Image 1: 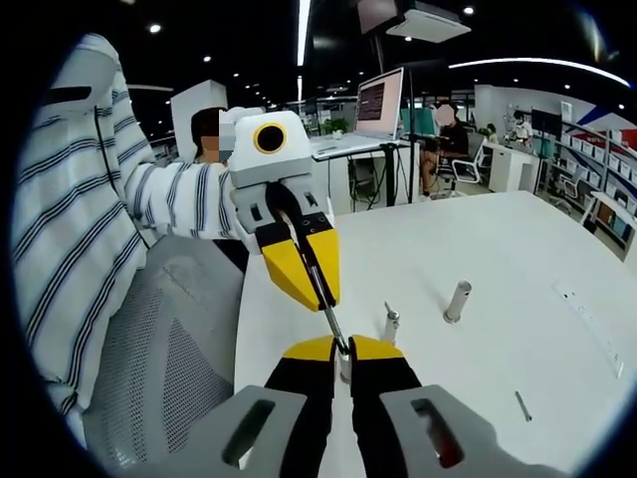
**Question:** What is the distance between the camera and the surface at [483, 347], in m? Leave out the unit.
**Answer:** 0.205

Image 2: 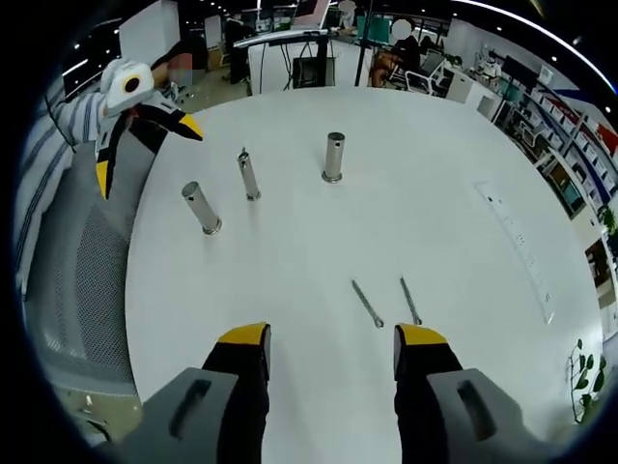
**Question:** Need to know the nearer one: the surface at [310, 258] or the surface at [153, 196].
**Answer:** surface at [310, 258]

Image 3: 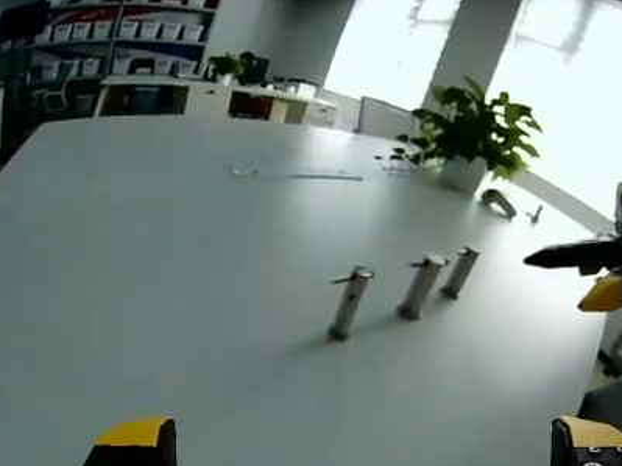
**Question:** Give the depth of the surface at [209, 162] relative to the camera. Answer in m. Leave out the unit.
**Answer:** 0.579

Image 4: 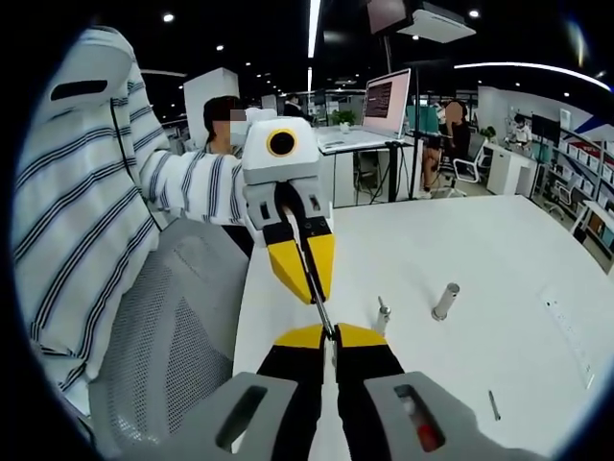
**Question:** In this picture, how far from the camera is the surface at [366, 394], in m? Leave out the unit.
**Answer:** 0.049

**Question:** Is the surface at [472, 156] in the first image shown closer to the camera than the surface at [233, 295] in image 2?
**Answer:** No

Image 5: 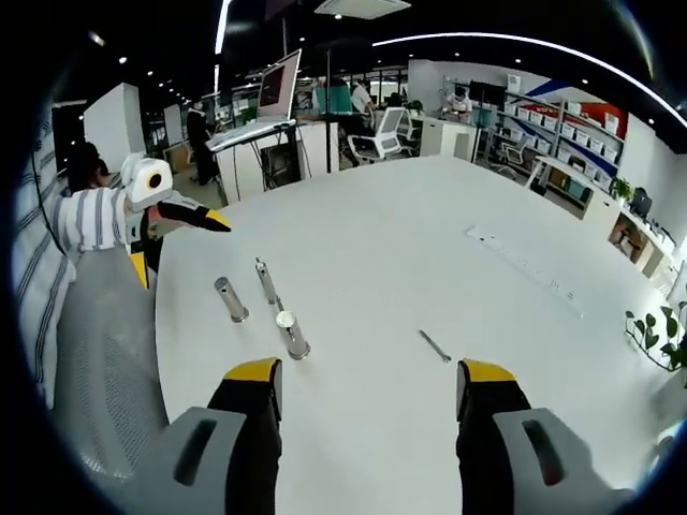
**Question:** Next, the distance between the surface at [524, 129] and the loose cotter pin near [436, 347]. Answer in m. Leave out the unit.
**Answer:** 5.266

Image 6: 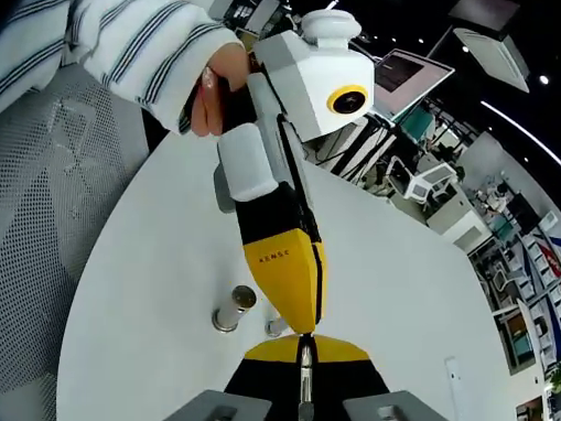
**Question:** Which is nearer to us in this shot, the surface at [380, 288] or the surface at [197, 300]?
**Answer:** surface at [197, 300]

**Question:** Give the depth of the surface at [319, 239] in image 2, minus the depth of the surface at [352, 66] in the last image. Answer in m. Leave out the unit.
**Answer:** 0.101

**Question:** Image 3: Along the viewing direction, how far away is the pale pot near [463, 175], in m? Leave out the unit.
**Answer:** 0.925

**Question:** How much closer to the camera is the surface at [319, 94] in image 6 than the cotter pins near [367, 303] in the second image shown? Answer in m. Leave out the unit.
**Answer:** 0.055

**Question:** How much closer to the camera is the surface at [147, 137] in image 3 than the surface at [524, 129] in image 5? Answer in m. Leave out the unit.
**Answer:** 2.469

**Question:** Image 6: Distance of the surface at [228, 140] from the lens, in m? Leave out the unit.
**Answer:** 0.102

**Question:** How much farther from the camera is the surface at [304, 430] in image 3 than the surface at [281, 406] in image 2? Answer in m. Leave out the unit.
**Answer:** 0.044

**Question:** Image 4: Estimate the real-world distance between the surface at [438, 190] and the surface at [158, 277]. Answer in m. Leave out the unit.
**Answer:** 2.569

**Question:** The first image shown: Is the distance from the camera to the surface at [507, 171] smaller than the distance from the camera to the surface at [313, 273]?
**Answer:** No

